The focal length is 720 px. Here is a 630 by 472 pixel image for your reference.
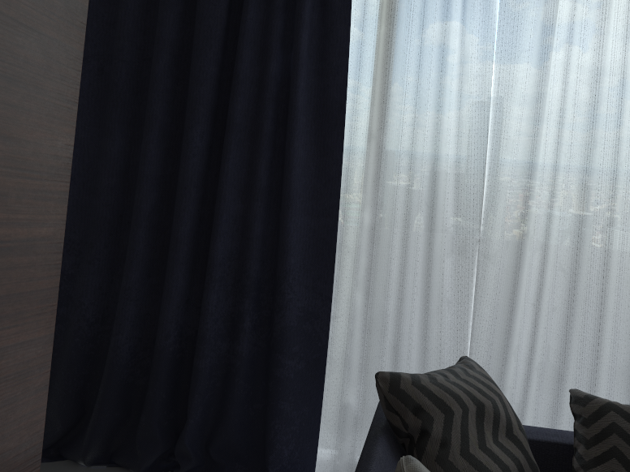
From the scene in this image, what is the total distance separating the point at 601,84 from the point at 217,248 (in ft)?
5.71

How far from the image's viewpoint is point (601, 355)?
2.91 m

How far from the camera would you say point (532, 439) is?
2.35 metres

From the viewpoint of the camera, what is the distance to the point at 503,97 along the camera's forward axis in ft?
9.72

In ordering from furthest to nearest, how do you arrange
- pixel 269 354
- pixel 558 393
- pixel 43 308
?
pixel 269 354 > pixel 558 393 > pixel 43 308

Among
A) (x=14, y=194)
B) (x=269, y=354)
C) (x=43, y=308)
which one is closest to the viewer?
(x=14, y=194)

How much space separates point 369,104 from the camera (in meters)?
3.11

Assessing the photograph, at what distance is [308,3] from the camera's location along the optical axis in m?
3.02

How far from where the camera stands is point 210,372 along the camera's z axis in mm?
3117

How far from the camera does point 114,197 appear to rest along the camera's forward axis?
3190mm

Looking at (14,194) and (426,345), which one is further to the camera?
(426,345)

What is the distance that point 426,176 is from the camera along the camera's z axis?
3044 mm

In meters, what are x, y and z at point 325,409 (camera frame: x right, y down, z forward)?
(0.05, 0.75, 3.13)

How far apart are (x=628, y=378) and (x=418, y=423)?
1356mm

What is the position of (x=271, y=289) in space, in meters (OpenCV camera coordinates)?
(-0.19, 0.23, 3.13)

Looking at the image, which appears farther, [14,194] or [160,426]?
[160,426]

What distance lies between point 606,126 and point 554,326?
864 mm

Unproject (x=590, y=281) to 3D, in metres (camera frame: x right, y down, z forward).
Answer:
(1.15, 0.19, 2.94)

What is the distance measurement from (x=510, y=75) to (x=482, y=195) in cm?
52

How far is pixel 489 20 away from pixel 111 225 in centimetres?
186

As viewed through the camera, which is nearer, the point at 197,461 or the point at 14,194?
the point at 14,194

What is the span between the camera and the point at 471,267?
300 cm

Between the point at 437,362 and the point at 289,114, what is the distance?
122cm
